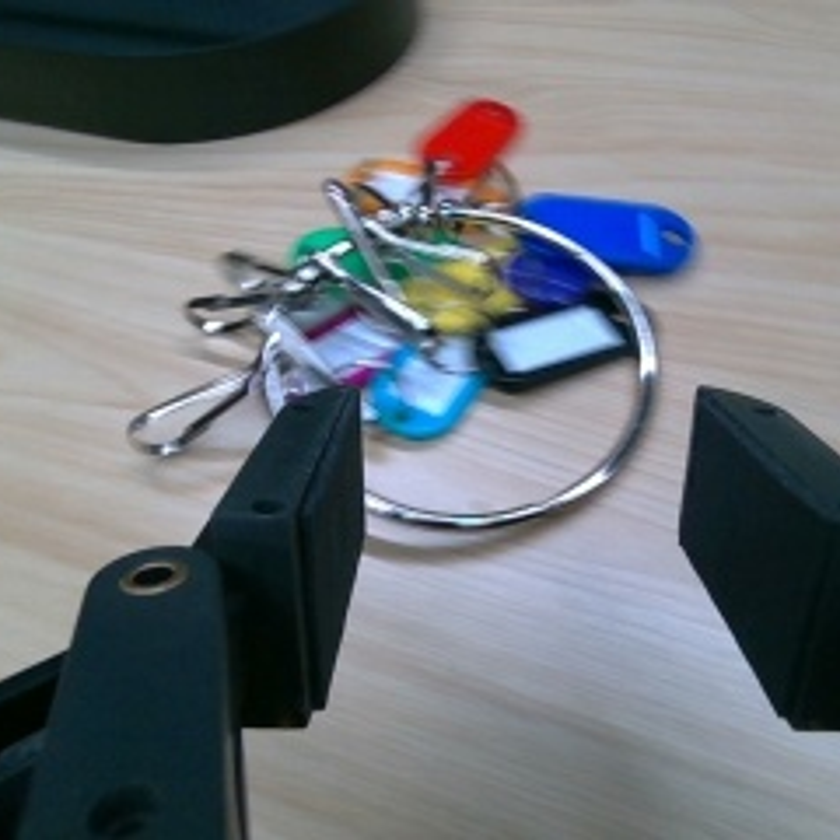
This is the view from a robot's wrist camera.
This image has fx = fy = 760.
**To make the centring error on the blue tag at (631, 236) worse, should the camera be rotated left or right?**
Left

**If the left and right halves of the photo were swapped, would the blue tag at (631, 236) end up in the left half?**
Yes

